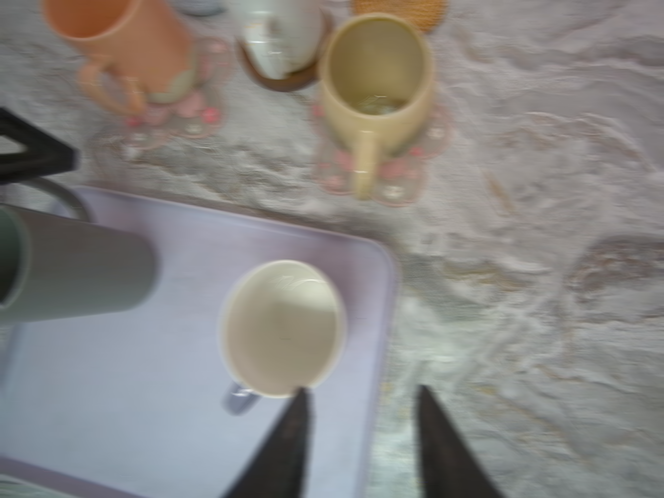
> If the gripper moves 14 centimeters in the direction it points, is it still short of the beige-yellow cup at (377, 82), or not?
yes
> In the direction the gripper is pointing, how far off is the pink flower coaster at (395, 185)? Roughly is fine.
22 centimeters
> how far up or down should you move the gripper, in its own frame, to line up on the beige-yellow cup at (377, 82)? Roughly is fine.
up: 10 centimeters
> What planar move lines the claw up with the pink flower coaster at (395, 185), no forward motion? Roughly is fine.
right: 4 centimeters / up: 1 centimeter
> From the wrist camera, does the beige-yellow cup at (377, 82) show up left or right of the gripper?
right
